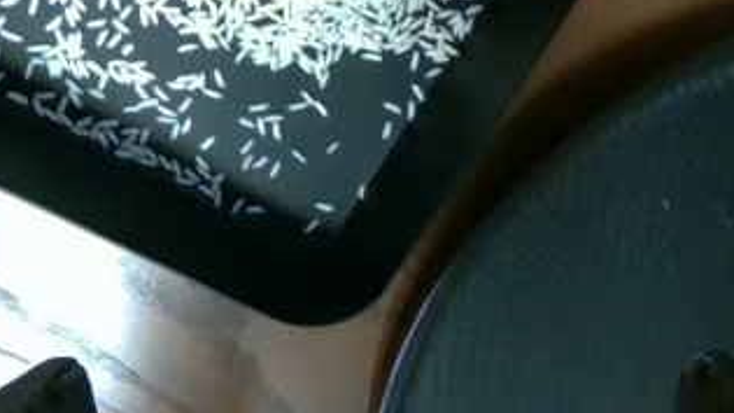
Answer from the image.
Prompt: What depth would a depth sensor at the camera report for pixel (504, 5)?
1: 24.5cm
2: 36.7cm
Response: 1

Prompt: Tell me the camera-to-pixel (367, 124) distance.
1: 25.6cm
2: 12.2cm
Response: 1

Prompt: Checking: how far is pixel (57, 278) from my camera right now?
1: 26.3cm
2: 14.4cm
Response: 1

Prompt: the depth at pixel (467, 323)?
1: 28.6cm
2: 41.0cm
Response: 1

